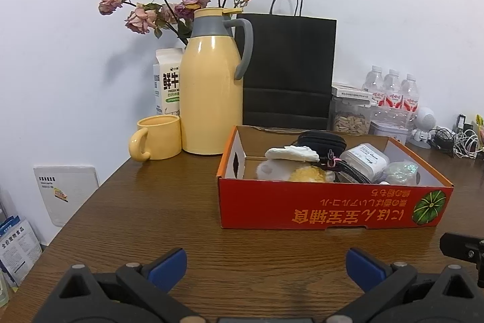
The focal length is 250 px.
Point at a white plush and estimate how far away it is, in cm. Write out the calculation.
Pixel: (292, 154)
Endpoints: (266, 151), (318, 155)
Size in the image = √((318 − 266)² + (155 − 151)²) = 52 px
Actual size ≈ 7.2 cm
Depth = focal length × actual size / size in the image = 250 × 7.2 / 52 = 34.6 cm
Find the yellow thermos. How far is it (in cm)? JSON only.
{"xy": [211, 91], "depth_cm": 45.6}
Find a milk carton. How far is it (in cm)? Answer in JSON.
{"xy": [167, 80], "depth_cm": 51.1}
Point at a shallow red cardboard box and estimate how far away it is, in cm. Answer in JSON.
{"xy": [321, 211], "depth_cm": 29.4}
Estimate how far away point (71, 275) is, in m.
0.07
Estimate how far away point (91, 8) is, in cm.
52.2
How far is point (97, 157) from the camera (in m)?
0.78
